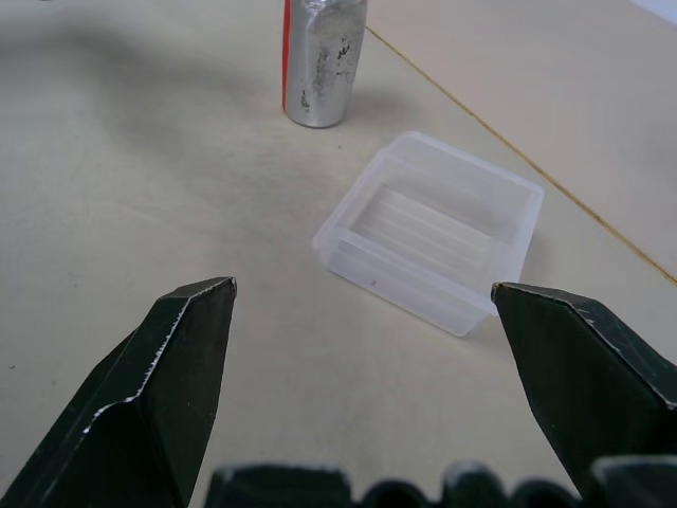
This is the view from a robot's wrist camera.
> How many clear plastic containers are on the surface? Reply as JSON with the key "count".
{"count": 1}
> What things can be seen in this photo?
A clear plastic box, a silver cylinder with a red strip, and dark gripper fingers over a pale surface.
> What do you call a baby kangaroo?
A joey
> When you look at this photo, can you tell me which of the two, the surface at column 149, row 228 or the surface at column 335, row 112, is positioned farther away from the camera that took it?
the surface at column 335, row 112
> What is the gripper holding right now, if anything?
Nothing, it is empty
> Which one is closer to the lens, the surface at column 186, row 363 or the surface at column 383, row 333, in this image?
the surface at column 186, row 363
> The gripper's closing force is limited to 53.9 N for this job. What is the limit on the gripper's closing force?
53.9 N
